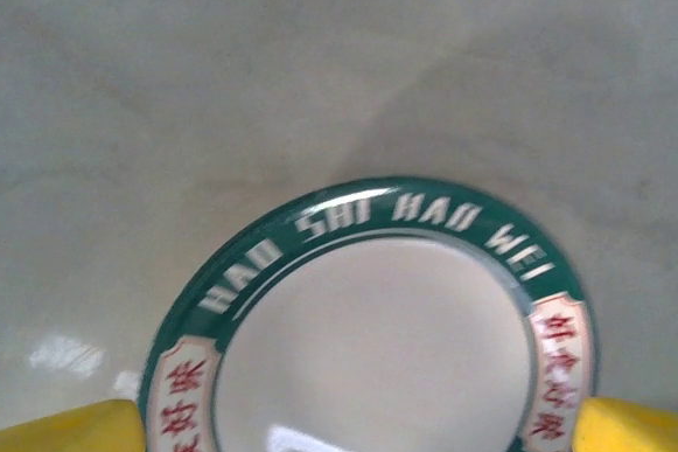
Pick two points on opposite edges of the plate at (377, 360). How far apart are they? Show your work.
Real size ≈ 17.4 cm
Opposite edges: (151, 353), (595, 353)
Apparent size = 595 - 151 = 444 px
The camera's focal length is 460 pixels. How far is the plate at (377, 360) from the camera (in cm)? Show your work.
Depth = focal length × real size / apparent size = 460 × 17.4 / 444 = 18.0 cm
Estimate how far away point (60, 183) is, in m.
0.15
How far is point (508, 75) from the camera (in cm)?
17.4
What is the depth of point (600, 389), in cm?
21.9
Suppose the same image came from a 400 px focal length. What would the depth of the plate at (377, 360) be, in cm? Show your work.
Depth = focal length × real size / apparent size = 400 × 17.4 / 444 = 15.7 cm
